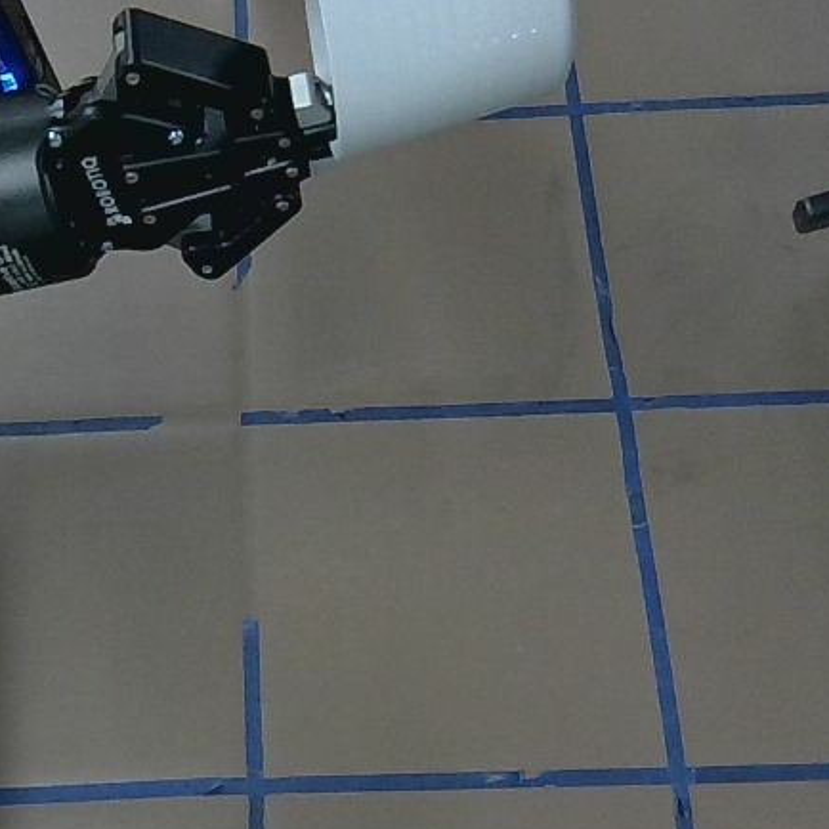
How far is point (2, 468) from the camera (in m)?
0.875
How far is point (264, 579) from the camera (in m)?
0.836
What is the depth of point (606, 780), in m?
0.774
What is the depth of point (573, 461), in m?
0.862
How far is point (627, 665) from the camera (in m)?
0.804
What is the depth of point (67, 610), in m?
0.835
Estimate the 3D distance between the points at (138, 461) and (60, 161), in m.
0.400
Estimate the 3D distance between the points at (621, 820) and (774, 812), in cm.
8.7
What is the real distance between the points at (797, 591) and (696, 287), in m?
0.219
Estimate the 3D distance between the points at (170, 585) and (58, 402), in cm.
15.3
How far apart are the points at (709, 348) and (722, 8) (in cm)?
28.9
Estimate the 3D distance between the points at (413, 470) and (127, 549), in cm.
19.1
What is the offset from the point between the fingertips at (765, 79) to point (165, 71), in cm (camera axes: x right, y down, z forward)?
-19.2, -1.1, 3.1
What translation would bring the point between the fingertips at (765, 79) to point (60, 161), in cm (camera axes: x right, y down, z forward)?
-23.2, 1.3, 6.5
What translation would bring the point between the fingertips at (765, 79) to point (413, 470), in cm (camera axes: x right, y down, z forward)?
-4.8, 13.5, 43.8
